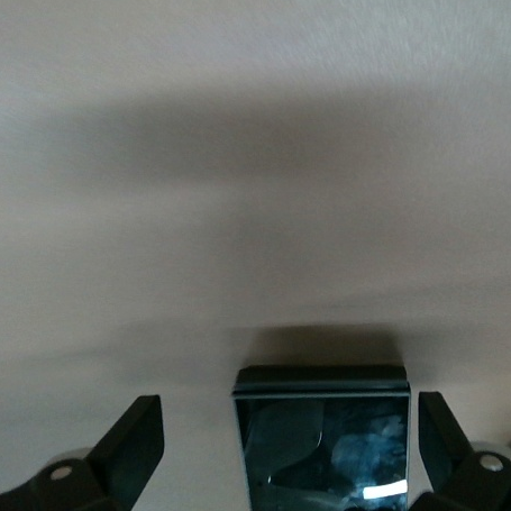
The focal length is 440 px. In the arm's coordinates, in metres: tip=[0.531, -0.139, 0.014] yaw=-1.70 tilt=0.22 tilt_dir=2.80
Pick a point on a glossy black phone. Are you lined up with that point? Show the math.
Glossy black phone: pixel (322, 450)
Spot straight below the gripper: (293, 385)
Offset right in the image: about 0.011 m
Offset up in the image: about -0.030 m
Image right, in the arm's axes = (cos(yaw), sin(yaw)) = (cos(-1.70), sin(-1.70)) = (-0.129, -0.992)
Image up, in the arm's axes = (-sin(yaw), cos(yaw)) = (0.992, -0.129)
Move = offset right * image right + offset up * image up = 0.011 * (-0.129, -0.992) + (-0.030) * (0.992, -0.129) = (-0.031, -0.007) m
Goal = tip + move = (0.531, -0.139) + (-0.031, -0.007) = (0.500, -0.146) m
Distance to move = sqrt((-0.031)^2 + (-0.007)^2) = 0.032 m
Lined up (within 0.02 m)? 0.032 >= 0.02, so no
